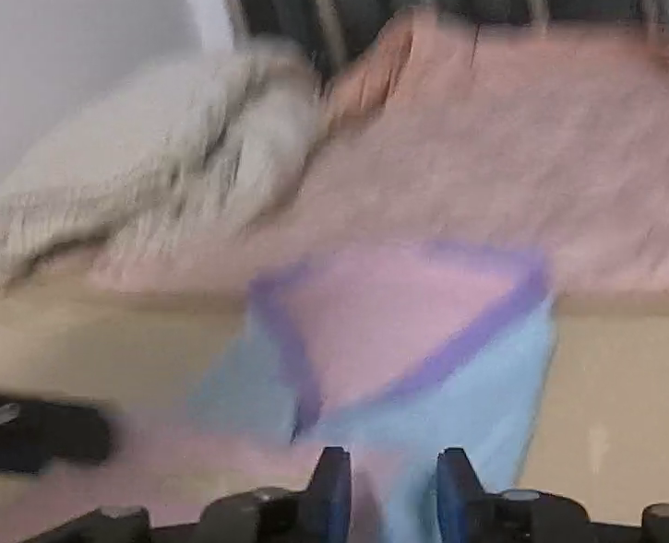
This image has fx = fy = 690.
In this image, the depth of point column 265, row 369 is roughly 0.31 m.
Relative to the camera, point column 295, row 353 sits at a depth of 0.31 m.
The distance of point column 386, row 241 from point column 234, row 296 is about 0.09 m.
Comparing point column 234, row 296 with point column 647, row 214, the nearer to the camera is point column 647, row 214.
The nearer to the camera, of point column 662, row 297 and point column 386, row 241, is point column 662, row 297.
